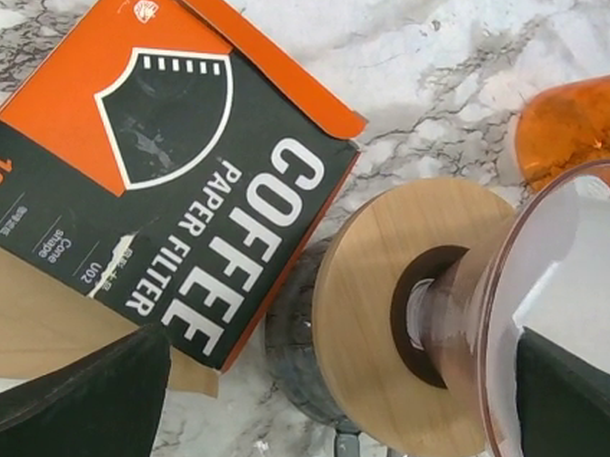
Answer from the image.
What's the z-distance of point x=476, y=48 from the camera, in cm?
39.1 cm.
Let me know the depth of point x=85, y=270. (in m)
0.236 m.
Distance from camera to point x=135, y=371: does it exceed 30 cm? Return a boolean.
False
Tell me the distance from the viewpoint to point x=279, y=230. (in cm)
27.2 cm.
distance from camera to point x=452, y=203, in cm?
24.0 cm.
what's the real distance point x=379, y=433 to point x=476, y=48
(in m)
0.285 m.
